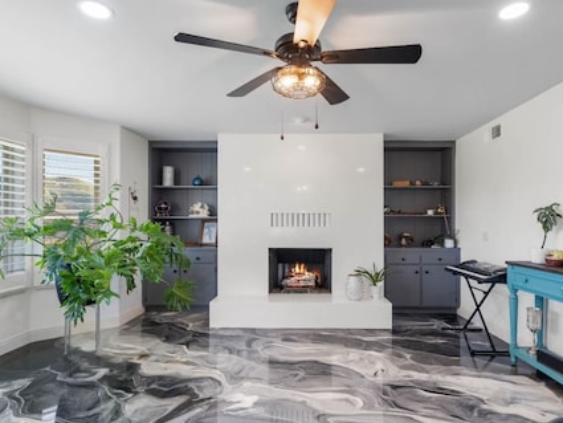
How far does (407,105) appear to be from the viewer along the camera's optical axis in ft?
11.2

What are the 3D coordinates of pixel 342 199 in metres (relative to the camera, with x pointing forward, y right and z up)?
(4.56, 0.84, 0.15)

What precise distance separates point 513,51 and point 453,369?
8.23 ft

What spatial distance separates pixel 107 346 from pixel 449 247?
14.3 ft

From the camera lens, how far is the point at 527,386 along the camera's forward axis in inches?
97.9

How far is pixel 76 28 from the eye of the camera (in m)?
2.17

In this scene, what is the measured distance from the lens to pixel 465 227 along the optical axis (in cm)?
447

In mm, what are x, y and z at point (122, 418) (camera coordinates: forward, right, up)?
(2219, -1024, -1346)

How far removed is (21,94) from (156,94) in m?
1.31

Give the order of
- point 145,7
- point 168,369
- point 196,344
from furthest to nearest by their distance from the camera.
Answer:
point 196,344 > point 168,369 > point 145,7

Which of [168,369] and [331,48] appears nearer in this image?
[331,48]

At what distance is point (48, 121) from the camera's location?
388cm

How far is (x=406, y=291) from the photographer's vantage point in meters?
4.64

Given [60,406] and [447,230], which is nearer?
[60,406]

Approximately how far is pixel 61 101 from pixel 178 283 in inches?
83.4

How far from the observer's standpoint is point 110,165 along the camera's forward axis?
14.0ft

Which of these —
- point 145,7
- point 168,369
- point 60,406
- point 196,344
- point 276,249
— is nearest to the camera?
point 145,7

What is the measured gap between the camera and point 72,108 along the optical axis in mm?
3700

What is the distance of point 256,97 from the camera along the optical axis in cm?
328

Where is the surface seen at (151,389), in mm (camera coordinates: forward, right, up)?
(2592, -977, -1353)

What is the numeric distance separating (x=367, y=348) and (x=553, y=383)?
1516 mm

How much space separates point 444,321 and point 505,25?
3446 mm
